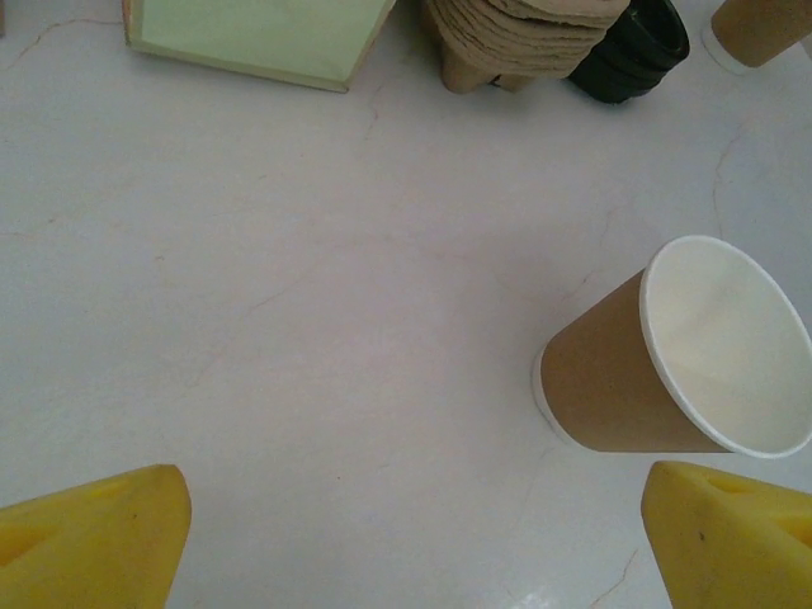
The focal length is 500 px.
Give the along-axis distance from the fingertip plane to the cup at (635, 381). In cm, please. Tell me briefly.
=> The cup at (635, 381): 8.5 cm.
Which way is the cup at (635, 381) from the gripper, left or right? Tell me briefly.
=> I'd say right.
